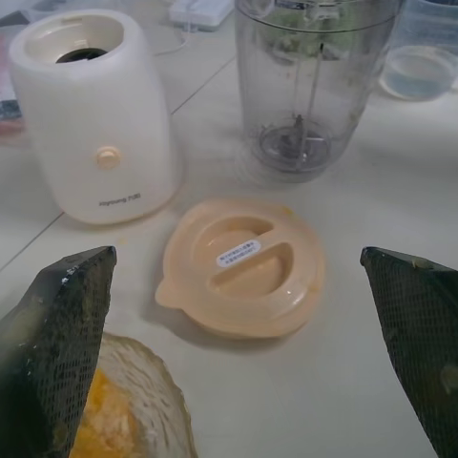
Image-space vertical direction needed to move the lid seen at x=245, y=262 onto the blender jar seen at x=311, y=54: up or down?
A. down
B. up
B
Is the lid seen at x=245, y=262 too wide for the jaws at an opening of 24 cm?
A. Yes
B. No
B
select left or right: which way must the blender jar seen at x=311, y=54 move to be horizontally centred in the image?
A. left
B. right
A
